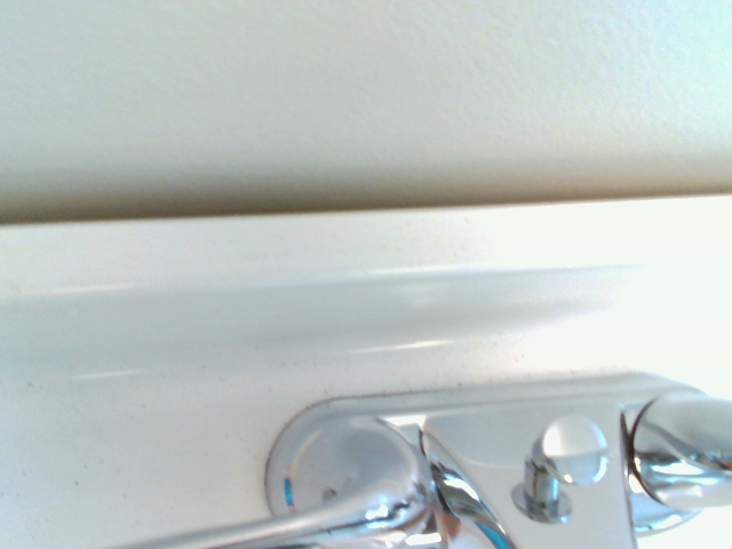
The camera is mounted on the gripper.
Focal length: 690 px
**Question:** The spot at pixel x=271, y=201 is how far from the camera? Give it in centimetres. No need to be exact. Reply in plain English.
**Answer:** Depth: 22 cm.

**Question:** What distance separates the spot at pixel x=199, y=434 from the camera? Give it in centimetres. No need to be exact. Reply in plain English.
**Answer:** Looks like 21 cm.

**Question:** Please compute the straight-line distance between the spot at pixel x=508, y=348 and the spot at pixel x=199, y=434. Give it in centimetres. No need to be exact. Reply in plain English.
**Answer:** About 10 cm, straight-line.

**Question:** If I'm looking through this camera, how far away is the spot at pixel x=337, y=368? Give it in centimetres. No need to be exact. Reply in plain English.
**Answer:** Around 22 cm.

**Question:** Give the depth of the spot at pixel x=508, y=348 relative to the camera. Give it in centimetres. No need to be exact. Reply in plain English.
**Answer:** 23 cm.

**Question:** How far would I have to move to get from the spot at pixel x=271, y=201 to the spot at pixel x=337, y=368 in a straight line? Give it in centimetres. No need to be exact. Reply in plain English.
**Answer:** That's roughly 6 cm.

